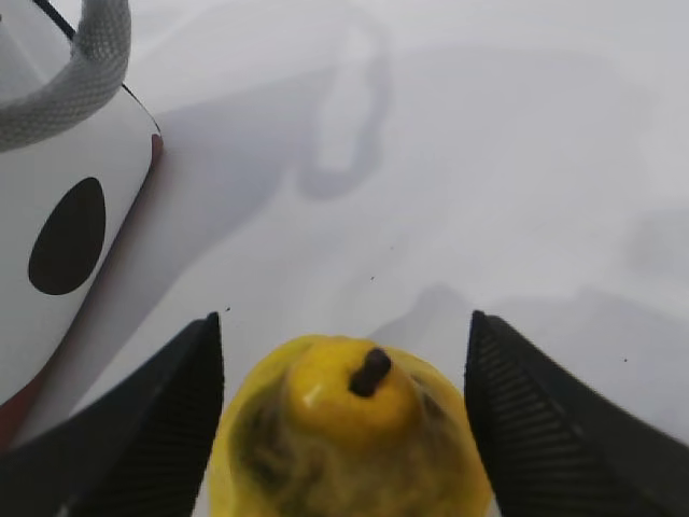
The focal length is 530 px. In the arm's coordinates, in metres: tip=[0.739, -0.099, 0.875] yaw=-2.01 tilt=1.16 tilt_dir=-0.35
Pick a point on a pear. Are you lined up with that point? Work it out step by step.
Pear: pixel (350, 435)
Going straight down, the gripper lands at: (380, 454)
Offset right in the picture ≈ 0.005 m (measured parallel to the ground, though from here the point appears left of the landing spot)
Offset up in the picture ≈ -0.027 m (measured parallel to the ground, though from here the point appears above the landing spot)
Picture right, in the arm's axes = (cos(yaw), sin(yaw)) = (cos(-2.01), sin(-2.01)) = (-0.425, -0.905)
Picture up, in the arm's axes = (-sin(yaw), cos(yaw)) = (0.905, -0.425)
Move = offset right · picture right + offset up · picture up = 0.005 · (-0.425, -0.905) + (-0.027) · (0.905, -0.425) = (-0.027, 0.007) m
Goal = tip + move = (0.739, -0.099) + (-0.027, 0.007) = (0.712, -0.092) m
Distance to move = √((-0.027)² + 0.007²) = 0.028 m
Lined up (within 0.02 m)? 0.028 ≥ 0.02, so no
